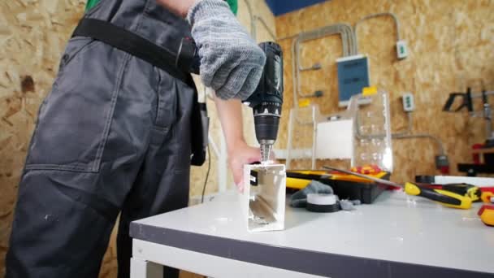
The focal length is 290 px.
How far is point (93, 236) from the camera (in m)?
0.580
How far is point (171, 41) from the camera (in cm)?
73.3
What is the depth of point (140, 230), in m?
0.470
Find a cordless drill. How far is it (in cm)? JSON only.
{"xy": [258, 97], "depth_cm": 53.0}
